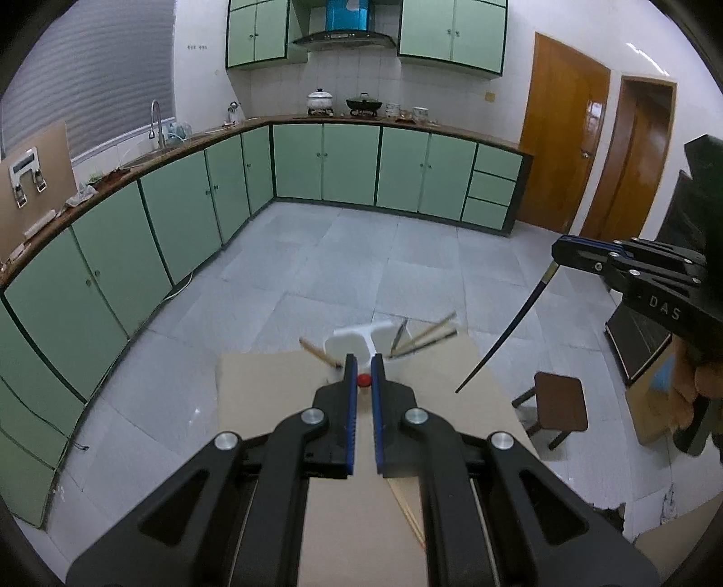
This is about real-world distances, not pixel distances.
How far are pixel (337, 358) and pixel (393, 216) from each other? about 2.0 m
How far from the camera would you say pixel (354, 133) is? about 1.9 m
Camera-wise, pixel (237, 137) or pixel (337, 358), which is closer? pixel (337, 358)
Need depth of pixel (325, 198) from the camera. about 2.3 m
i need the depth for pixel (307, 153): about 2.1 m
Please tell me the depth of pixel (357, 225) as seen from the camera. about 2.1 m
